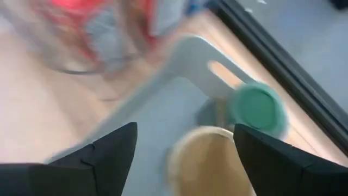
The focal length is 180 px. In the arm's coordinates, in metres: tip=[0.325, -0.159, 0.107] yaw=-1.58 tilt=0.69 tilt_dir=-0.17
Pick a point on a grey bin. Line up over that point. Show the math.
Grey bin: at (164, 109)
Going straight down, the gripper lands at: (169, 143)
Offset right in the picture ~ -0.007 m
Offset up in the picture ~ 0.043 m
Picture right, in the arm's axes = (cos(yaw), sin(yaw)) = (cos(-1.58), sin(-1.58)) = (-0.009, -1.000)
Picture up, in the arm's axes = (-sin(yaw), cos(yaw)) = (1.000, -0.009)
Move = offset right * picture right + offset up * picture up = -0.007 * (-0.009, -1.000) + 0.043 * (1.000, -0.009) = (0.043, 0.007) m
New position = tip + move = (0.325, -0.159) + (0.043, 0.007) = (0.368, -0.152) m
Length of the move = sqrt(0.043**2 + 0.007**2) = 0.044 m
Lined up before moving (within 0.02 m)? 0.044 >= 0.02, so no
